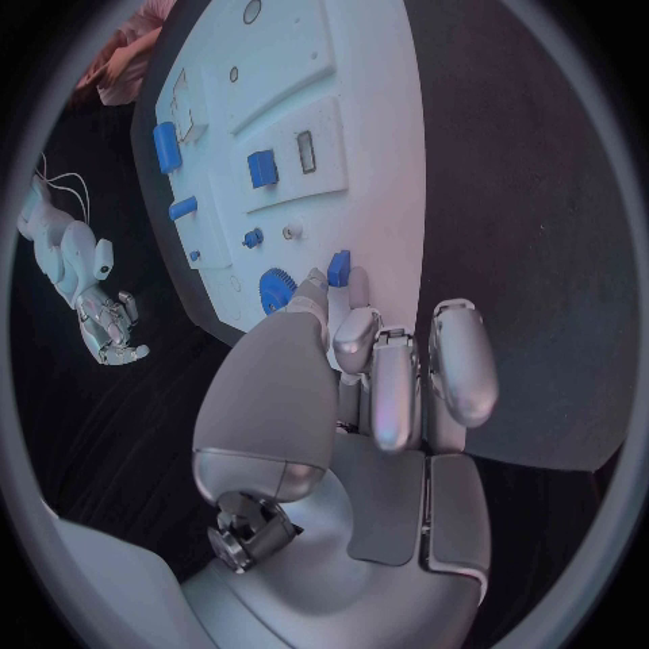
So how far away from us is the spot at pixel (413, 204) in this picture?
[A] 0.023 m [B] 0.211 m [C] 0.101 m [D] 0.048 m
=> C
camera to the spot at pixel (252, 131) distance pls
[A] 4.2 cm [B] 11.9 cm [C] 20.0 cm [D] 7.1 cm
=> B
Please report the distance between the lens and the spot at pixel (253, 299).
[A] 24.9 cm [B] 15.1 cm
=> A
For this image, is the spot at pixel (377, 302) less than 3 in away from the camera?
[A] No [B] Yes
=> A
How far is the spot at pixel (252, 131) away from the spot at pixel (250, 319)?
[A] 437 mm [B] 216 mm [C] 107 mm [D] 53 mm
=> B
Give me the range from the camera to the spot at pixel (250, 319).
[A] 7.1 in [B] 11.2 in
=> B
